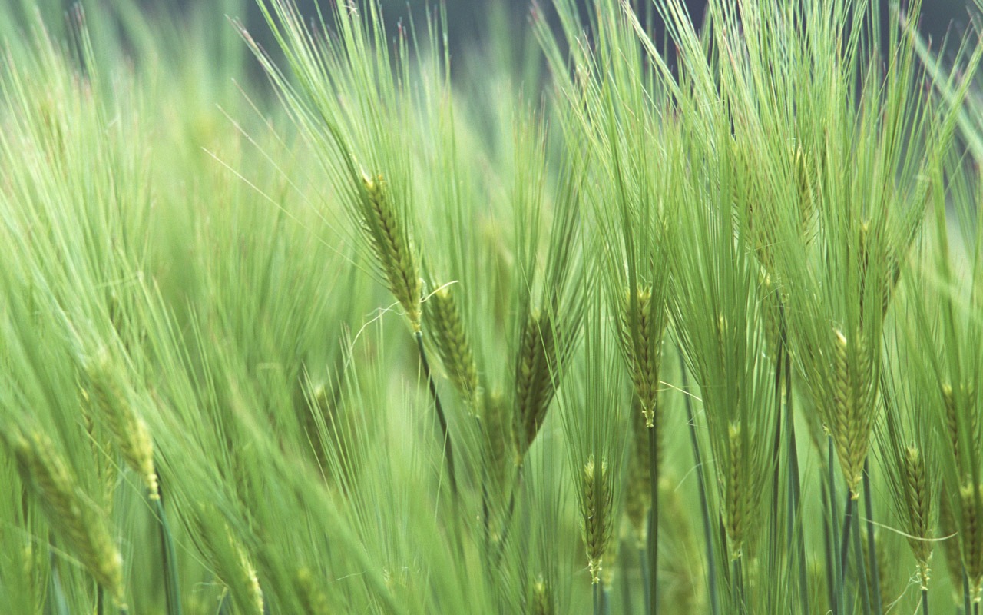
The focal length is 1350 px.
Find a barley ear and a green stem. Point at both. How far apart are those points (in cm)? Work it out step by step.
Barley ear: pixel (852, 410), depth ≈ 50.4 cm
Green stem: pixel (439, 415), depth ≈ 57.0 cm
Offset across the image ≈ 15.7 cm
Depth offset = 57.0 - 50.4 = 6.6 cm
Distance = √(offset across the image² + depth offset²) = √(15.7² + 6.6²) = 17.0 cm
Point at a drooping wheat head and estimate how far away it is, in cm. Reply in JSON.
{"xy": [392, 244], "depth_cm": 55.8}
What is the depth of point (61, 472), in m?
0.477
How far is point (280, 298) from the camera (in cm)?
61.0
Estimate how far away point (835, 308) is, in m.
0.506
